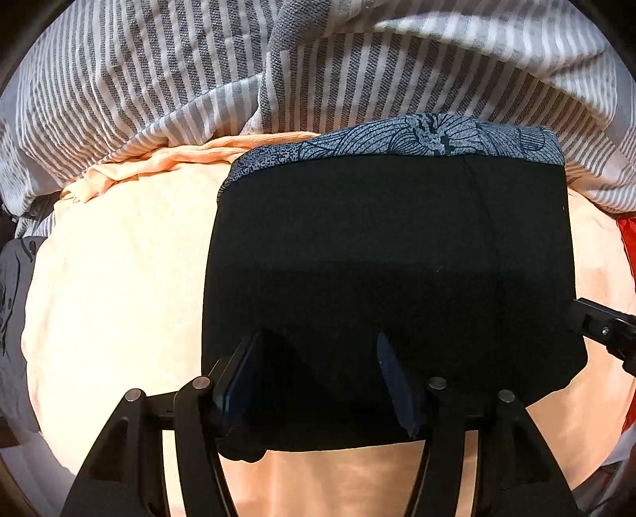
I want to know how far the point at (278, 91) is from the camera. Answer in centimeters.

17.0 centimeters.

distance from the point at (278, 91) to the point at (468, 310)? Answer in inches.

8.4 inches.

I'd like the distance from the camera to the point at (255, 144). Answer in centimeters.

22.0 centimeters.

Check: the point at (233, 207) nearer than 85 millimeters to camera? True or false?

False.

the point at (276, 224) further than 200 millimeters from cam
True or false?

False.

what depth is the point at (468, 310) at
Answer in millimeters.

95 millimeters.

